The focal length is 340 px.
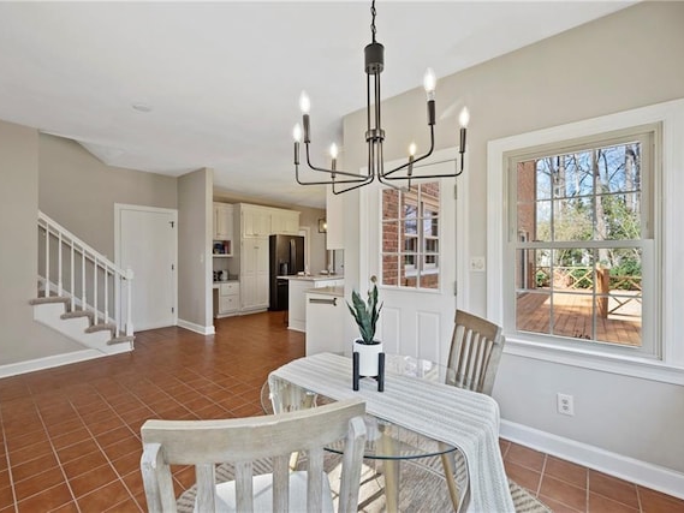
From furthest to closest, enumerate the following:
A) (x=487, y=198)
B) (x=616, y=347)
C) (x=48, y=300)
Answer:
1. (x=48, y=300)
2. (x=487, y=198)
3. (x=616, y=347)

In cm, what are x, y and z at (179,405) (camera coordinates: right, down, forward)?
(-131, 120, 270)

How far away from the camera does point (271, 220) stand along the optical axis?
23.8 feet

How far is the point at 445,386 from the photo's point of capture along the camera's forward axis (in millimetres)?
1475

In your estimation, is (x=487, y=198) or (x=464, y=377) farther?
(x=487, y=198)

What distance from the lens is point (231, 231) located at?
6742 millimetres

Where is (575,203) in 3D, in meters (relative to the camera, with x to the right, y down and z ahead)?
(1.41, -0.32, 2.11)

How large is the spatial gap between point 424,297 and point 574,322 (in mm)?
948

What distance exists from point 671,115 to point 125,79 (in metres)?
3.39

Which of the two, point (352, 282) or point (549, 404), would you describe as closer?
point (549, 404)

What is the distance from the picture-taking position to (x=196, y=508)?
684 millimetres

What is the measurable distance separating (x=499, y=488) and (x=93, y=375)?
3.74 meters

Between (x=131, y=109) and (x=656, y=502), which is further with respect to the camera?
(x=131, y=109)

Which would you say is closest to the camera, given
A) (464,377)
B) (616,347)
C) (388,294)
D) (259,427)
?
(259,427)

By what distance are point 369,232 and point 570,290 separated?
1.50m

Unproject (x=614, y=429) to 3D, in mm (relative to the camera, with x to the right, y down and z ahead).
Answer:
(1493, 951, 1927)

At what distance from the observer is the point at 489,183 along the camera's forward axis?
2.34 metres

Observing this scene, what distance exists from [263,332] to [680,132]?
4.84 meters

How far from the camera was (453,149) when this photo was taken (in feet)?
8.16

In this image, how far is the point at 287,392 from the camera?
1473 mm

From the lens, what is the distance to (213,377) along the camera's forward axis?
10.8 feet

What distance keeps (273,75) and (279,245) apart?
4838 mm

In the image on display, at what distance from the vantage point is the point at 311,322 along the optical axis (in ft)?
13.0
